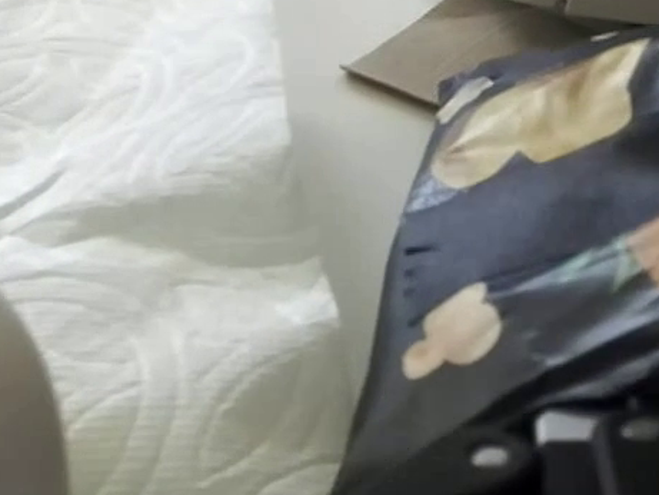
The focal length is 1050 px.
Question: What is the direct line distance between the white paper towel at (177, 109) and the spot at pixel (199, 9)?
A) 0.115 metres
B) 0.065 metres
C) 0.036 metres
D) 0.020 metres
Answer: B)

Question: If I'm looking through this camera, how far away is the white paper towel at (177, 109)?
A) 0.509 metres
B) 0.241 metres
Answer: B)

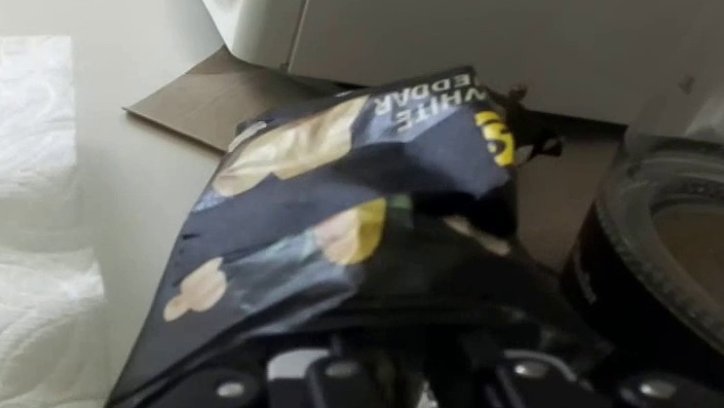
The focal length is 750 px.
Question: What is the direct line distance between the spot at pixel (110, 12) and the brown sheet at (218, 98)?
A) 0.166 metres
B) 0.057 metres
C) 0.098 metres
D) 0.034 metres
Answer: C)

Question: If I'm looking through this camera, how far away is the spot at pixel (721, 101)?
A) 0.126 metres
B) 0.237 metres
Answer: B)

